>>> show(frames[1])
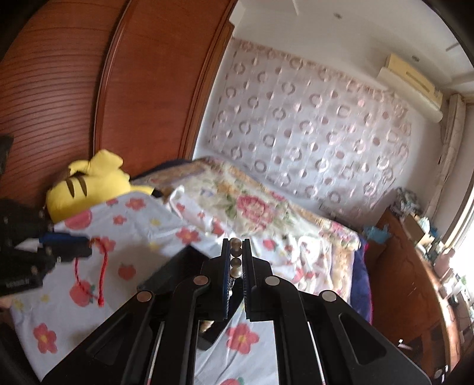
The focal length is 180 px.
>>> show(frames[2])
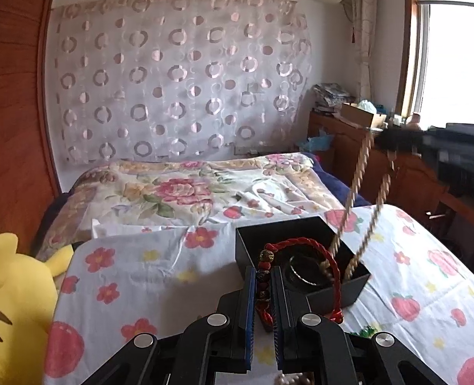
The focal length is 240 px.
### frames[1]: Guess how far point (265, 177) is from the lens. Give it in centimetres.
212.0 cm

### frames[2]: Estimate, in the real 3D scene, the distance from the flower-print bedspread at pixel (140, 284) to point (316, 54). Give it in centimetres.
237.6 cm

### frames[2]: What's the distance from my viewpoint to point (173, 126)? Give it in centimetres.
193.9 cm

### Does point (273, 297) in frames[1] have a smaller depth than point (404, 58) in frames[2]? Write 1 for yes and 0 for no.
1

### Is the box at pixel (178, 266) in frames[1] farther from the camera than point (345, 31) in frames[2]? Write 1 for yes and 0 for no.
0

